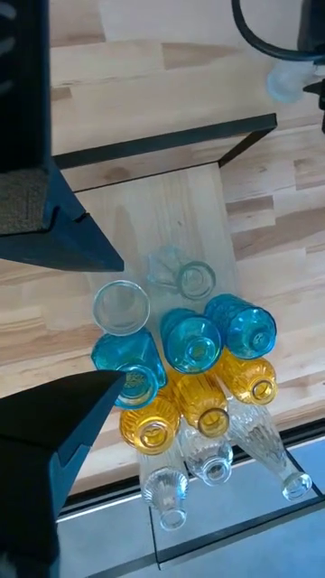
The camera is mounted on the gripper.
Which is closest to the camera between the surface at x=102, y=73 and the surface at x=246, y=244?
Looks like the surface at x=102, y=73.
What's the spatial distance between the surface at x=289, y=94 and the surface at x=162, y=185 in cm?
Somewhere around 23.2cm.
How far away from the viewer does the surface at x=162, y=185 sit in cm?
Estimated at 36.6cm.
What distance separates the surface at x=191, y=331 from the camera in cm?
The surface at x=191, y=331 sits about 31.5cm away.
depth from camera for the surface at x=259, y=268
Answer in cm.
45.9cm, roughly.
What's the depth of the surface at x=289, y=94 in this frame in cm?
It's about 40.4cm away.
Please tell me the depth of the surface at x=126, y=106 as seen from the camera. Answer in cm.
That's 38.2cm.
